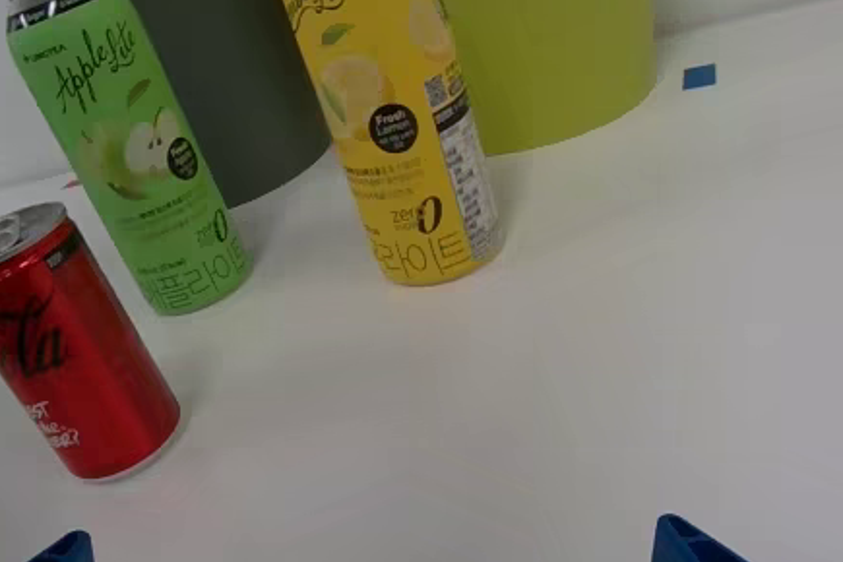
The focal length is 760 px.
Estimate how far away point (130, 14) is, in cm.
36.3
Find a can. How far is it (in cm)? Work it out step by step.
Position in the image: (37, 299)
Edge pixels: (7, 379), (121, 306)
Apparent span = √((121 − 7)² + (379 − 306)²) = 135 px
Real span ≈ 5.0 cm
Depth = focal length × real span ÷ apparent span = 760 × 5.0 ÷ 135 = 28.1 cm
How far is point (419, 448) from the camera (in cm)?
27.2
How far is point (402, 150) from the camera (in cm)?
32.3
